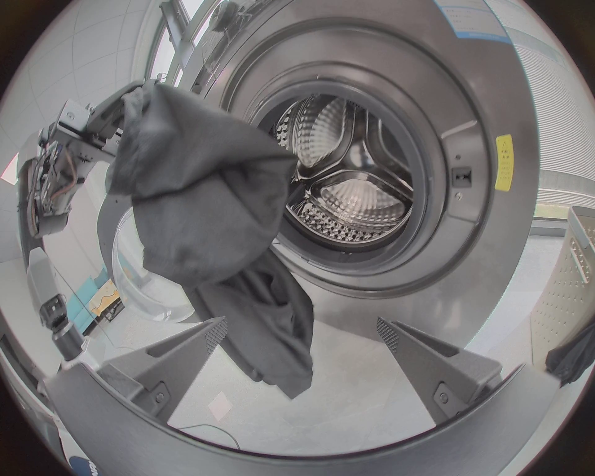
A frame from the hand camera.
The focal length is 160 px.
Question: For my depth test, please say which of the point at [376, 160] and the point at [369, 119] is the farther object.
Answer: the point at [376, 160]

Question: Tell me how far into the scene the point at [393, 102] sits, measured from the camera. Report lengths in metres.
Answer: 0.115 m

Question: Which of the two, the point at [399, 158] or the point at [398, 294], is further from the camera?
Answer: the point at [399, 158]

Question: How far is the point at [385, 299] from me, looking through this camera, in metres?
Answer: 0.271 m

